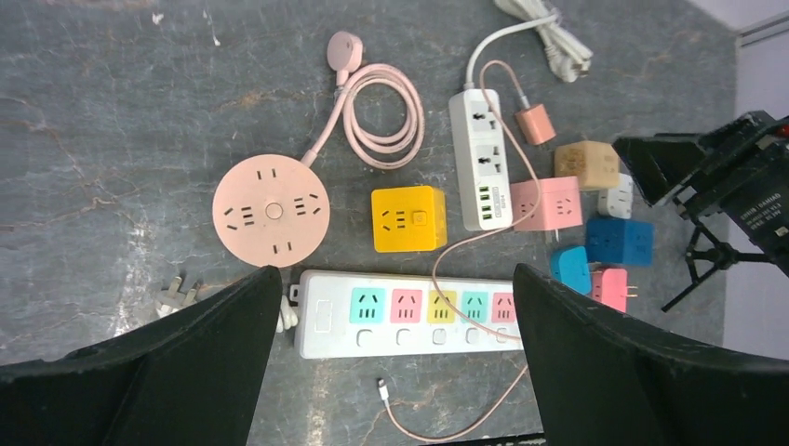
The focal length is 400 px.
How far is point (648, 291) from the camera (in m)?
0.620
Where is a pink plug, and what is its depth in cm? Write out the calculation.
Location: (346, 48)
Edge pixels: (344, 32), (344, 83)
Size in the image = 83 - 32 = 51 px
True size ≈ 4.6 cm
Depth = focal length × true size / size in the image = 400 × 4.6 / 51 = 36.1 cm
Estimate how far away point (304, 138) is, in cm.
39.3
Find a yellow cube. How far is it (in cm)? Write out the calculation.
Location: (409, 208)
Edge pixels: (407, 186), (411, 251)
Size in the image = √((411 - 407)² + (251 - 186)²) = 65 px
True size ≈ 5.9 cm
Depth = focal length × true size / size in the image = 400 × 5.9 / 65 = 36.3 cm
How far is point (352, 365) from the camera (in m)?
0.410
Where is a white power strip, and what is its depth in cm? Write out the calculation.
Location: (477, 134)
Edge pixels: (471, 89), (489, 229)
Size in the image = √((489 - 471)² + (229 - 89)²) = 141 px
True size ≈ 15.7 cm
Depth = focal length × true size / size in the image = 400 × 15.7 / 141 = 44.5 cm
